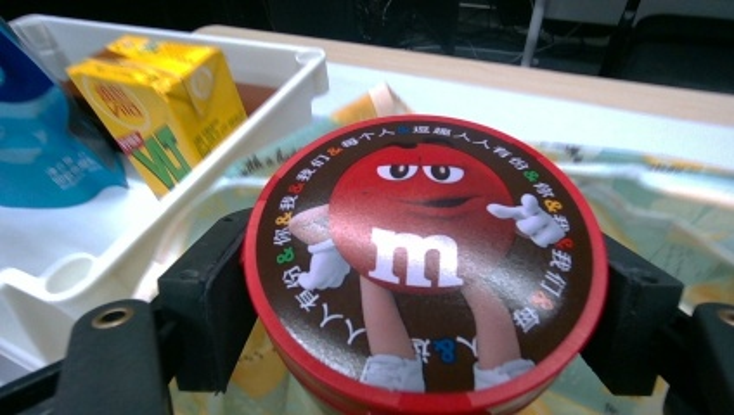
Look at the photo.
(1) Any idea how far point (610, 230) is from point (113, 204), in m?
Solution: About 0.301 metres
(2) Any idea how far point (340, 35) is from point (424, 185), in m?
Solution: About 1.595 metres
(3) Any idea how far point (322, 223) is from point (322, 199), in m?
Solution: About 0.005 metres
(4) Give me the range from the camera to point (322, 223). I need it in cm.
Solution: About 6.1 centimetres
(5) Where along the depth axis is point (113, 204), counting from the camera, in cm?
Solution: About 26.9 centimetres
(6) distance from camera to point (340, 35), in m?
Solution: About 1.498 metres
